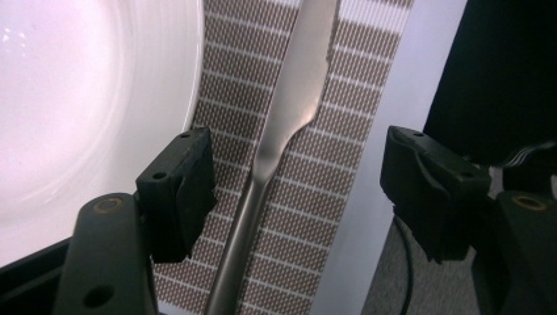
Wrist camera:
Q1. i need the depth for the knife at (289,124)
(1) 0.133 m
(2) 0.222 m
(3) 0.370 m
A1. (1) 0.133 m

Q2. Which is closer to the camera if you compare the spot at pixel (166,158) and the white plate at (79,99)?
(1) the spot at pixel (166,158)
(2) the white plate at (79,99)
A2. (1) the spot at pixel (166,158)

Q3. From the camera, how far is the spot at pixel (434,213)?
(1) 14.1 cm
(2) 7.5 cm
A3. (2) 7.5 cm

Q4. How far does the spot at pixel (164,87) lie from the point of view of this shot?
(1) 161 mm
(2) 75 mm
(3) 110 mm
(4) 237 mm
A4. (3) 110 mm

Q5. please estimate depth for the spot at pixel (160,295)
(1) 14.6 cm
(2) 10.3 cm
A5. (1) 14.6 cm

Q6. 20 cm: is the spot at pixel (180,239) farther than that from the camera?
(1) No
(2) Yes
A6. (1) No

